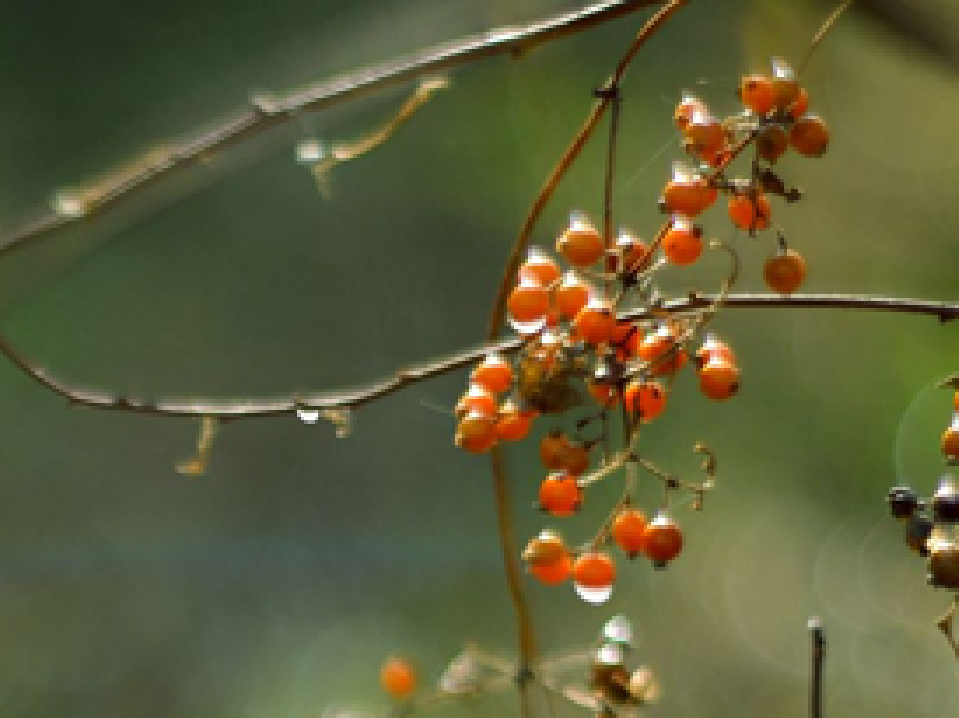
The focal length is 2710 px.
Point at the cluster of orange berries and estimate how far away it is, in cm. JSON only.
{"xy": [631, 337], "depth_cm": 42.0}
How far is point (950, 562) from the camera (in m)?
0.40
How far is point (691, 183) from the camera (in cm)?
41.8
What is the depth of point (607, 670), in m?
0.49
